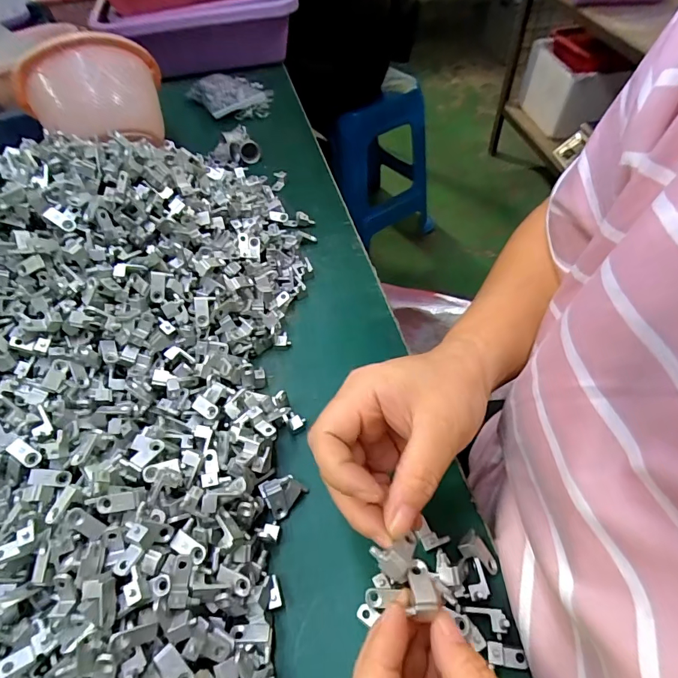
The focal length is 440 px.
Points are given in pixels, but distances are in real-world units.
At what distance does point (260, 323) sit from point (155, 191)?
13.4 cm

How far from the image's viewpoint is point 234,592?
24.2 centimetres

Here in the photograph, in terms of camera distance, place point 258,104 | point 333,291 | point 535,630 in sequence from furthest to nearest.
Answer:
1. point 258,104
2. point 333,291
3. point 535,630

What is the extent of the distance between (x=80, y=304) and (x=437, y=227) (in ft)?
4.31

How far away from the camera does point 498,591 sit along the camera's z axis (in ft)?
0.83

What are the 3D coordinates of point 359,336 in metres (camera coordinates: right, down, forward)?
(0.018, -0.002, 0.382)

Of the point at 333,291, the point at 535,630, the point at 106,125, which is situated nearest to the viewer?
the point at 535,630

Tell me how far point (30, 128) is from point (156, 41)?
230 millimetres

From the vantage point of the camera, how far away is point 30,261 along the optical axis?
1.051 ft

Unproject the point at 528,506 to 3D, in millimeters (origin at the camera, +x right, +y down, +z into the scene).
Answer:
(102, 90, 235)

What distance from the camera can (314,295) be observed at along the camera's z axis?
0.41 metres

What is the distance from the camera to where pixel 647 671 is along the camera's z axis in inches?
6.01

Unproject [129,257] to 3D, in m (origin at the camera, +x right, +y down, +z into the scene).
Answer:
(-0.165, -0.064, 0.344)

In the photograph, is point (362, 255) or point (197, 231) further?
point (362, 255)

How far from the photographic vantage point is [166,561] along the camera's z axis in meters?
0.24

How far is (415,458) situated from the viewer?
0.21m

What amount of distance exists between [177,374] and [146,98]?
0.36 meters

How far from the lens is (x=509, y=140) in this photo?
1.63 m

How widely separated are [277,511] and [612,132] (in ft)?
0.94

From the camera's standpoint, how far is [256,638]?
237 millimetres

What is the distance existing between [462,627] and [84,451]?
0.24m

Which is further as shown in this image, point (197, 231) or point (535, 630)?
point (197, 231)

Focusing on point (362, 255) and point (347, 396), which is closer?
point (347, 396)
